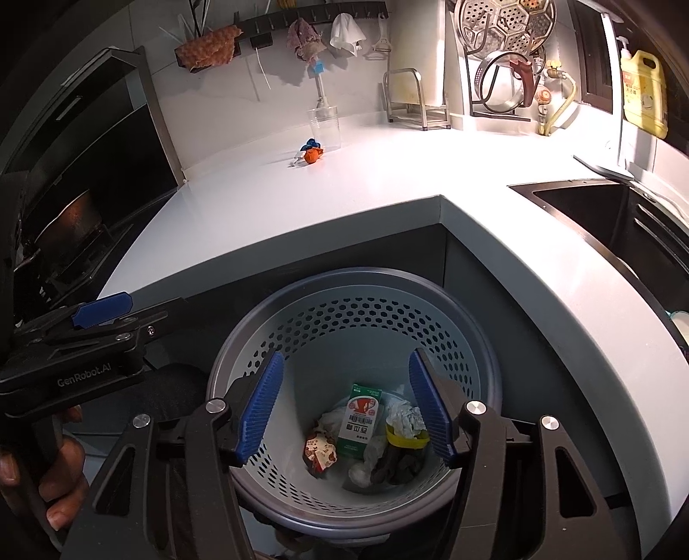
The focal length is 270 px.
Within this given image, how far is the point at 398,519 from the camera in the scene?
122mm

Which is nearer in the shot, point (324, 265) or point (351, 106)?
point (324, 265)

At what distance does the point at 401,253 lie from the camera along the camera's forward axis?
314 millimetres

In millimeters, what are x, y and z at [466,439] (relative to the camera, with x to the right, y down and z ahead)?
(36, 43, 65)

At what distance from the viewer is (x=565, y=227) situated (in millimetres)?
187

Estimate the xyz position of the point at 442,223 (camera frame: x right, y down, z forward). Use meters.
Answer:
(0.110, -0.080, 0.279)

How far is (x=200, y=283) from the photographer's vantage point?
262 millimetres

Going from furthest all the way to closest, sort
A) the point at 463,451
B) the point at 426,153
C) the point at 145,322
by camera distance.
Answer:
1. the point at 426,153
2. the point at 145,322
3. the point at 463,451

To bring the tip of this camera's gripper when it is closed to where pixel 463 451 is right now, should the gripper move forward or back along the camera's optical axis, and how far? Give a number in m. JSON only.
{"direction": "back", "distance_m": 0.069}

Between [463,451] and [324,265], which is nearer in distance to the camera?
[463,451]

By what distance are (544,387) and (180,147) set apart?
0.951m

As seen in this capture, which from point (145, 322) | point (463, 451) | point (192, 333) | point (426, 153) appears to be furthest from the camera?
point (426, 153)

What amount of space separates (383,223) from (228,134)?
0.649 meters

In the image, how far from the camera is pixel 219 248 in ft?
0.853

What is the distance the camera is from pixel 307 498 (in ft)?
0.648

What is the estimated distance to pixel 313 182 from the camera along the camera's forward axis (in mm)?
349

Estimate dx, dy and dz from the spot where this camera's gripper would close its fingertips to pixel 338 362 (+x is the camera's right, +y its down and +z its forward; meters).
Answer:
(-0.012, 0.066, 0.260)

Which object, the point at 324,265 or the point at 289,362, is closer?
the point at 324,265

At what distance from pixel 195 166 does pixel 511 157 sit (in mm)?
808

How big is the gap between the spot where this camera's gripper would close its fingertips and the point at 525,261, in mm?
151

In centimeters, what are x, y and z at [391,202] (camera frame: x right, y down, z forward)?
(4.7, -9.5, 26.0)

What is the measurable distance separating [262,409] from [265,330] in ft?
0.687

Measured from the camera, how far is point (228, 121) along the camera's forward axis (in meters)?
0.589

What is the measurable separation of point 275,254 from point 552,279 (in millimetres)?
252

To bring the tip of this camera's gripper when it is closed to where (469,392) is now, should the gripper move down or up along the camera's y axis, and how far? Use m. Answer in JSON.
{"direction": "down", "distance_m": 0.055}

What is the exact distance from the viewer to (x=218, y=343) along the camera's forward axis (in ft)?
1.121

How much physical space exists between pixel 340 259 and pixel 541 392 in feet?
0.839
